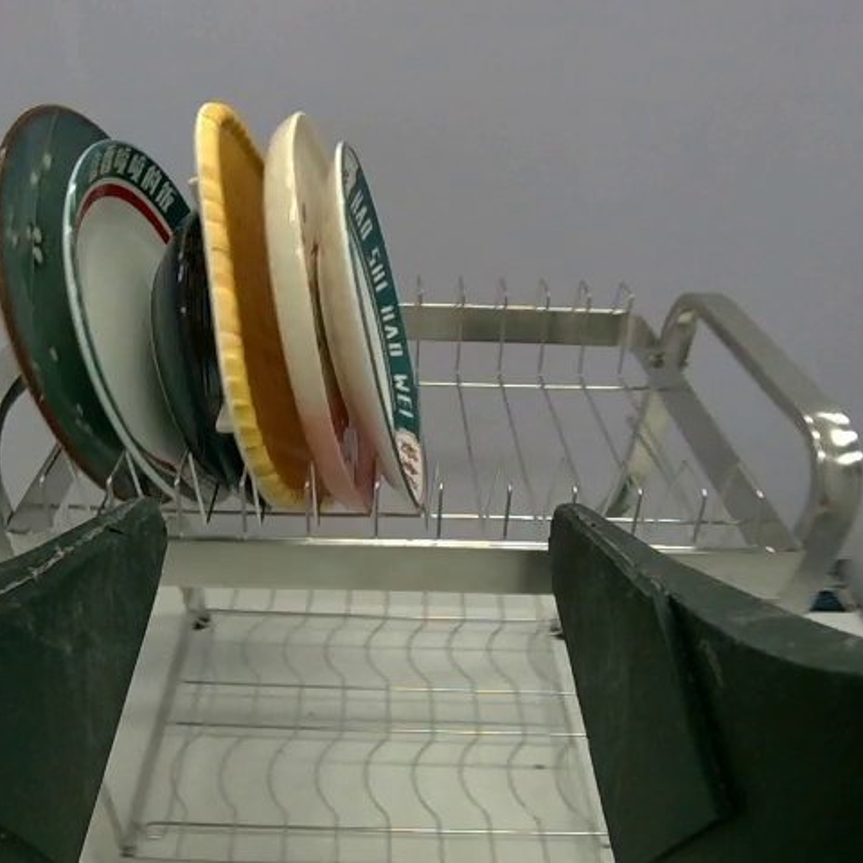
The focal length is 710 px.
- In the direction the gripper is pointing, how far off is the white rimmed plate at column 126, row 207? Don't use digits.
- Twenty-six centimetres
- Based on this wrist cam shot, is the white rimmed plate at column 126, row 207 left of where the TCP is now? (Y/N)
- Y
